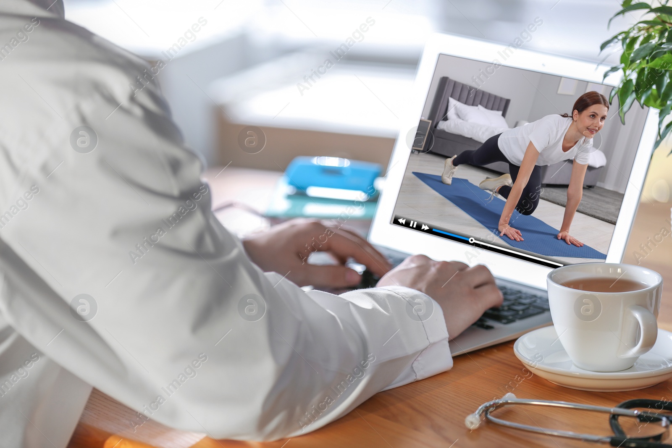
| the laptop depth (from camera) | 69.0 centimeters |
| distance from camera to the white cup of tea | 52.1 centimeters |
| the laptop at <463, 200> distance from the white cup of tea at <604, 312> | 20.4 centimeters |
